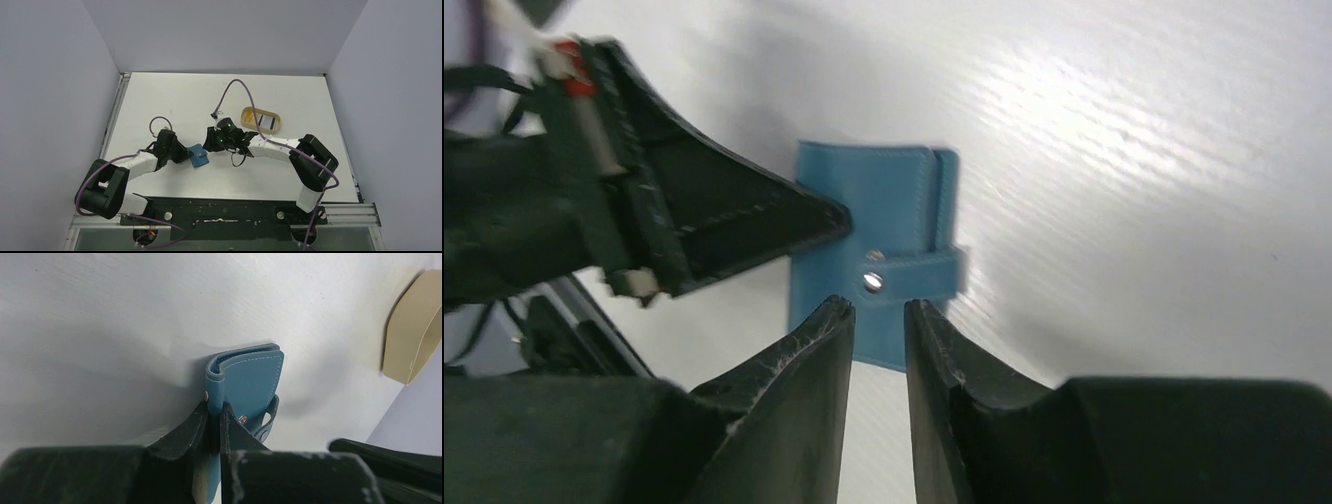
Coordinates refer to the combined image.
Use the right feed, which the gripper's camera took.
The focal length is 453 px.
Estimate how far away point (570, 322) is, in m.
0.397
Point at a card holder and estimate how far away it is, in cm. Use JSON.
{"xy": [872, 199], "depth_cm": 21.3}
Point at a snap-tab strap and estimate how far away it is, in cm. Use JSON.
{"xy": [905, 277], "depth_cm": 20.2}
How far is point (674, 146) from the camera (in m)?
0.185
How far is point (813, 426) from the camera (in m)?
0.075
